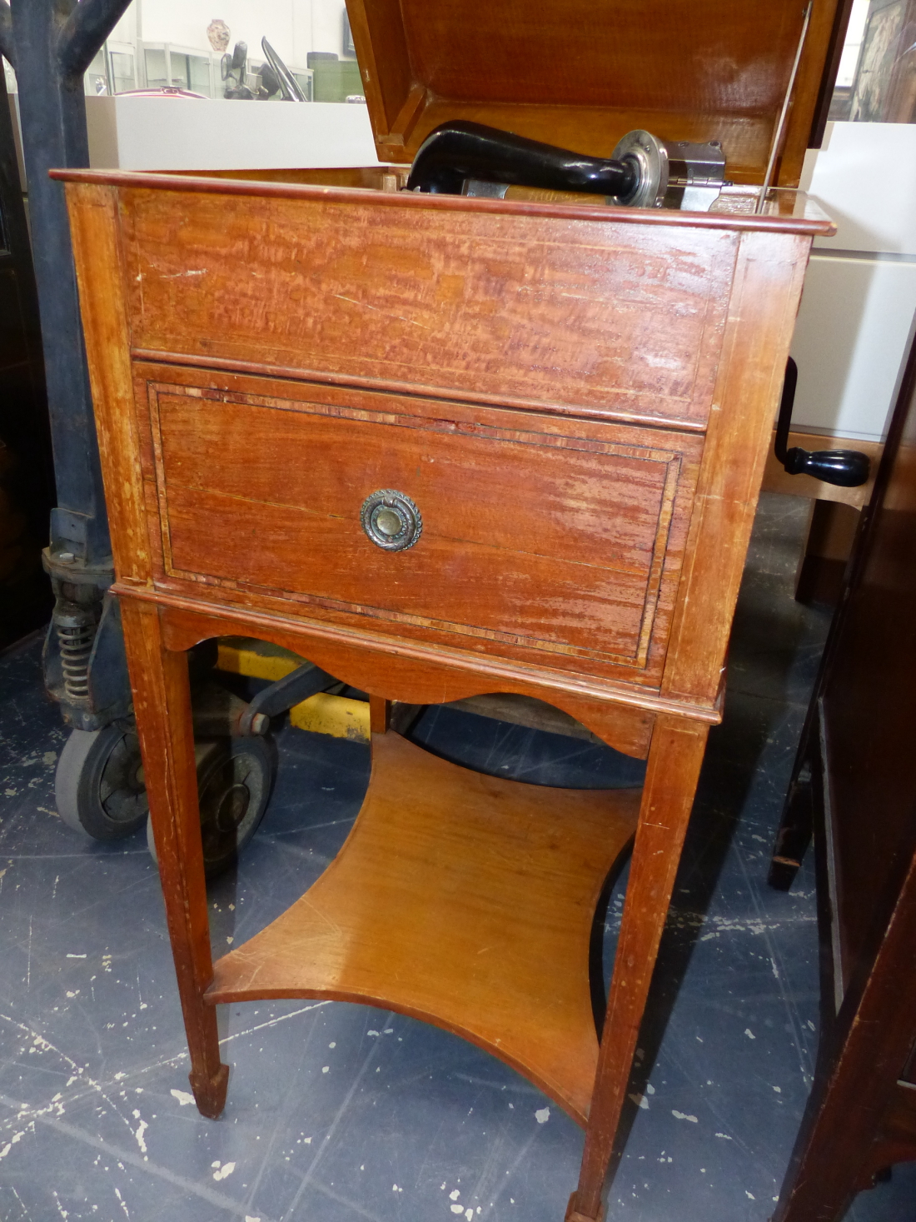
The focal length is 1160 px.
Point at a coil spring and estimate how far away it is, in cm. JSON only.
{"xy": [76, 653], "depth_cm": 125.7}
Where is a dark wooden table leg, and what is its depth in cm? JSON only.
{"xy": [176, 836], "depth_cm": 94.1}
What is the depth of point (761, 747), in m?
1.70
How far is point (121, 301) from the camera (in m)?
0.75
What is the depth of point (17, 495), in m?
1.70
